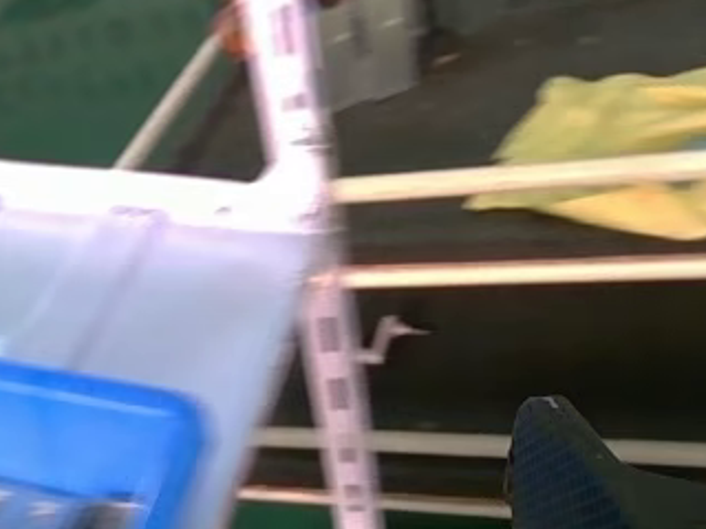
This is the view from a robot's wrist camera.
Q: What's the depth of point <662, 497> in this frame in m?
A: about 0.13 m
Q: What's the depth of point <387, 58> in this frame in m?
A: about 1.34 m
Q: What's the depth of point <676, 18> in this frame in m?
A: about 1.39 m
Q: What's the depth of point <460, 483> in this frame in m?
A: about 1.37 m
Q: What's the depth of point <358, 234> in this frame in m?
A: about 1.11 m
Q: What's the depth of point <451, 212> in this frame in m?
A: about 1.11 m
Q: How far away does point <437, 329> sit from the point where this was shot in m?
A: about 1.51 m
